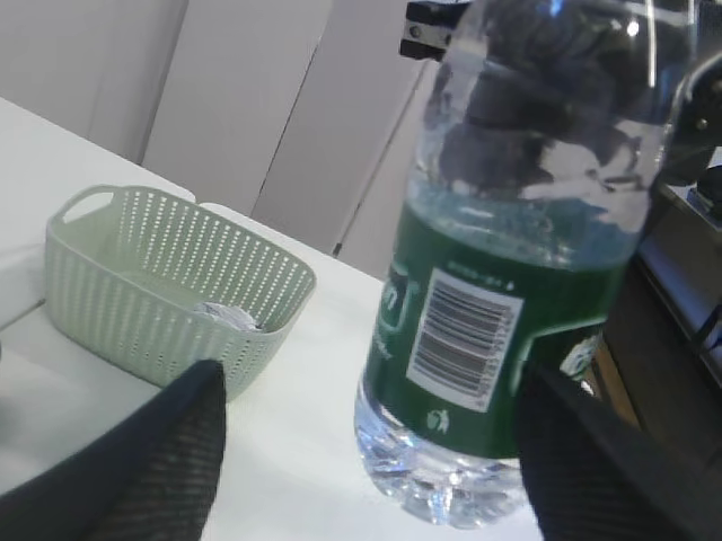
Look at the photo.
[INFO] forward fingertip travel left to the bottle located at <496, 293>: 0.01 metres
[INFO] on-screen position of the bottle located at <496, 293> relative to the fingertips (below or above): above
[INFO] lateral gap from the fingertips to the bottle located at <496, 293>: right by 0.03 metres
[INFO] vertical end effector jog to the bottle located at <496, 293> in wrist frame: up by 0.02 metres
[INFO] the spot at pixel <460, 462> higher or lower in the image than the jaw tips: lower
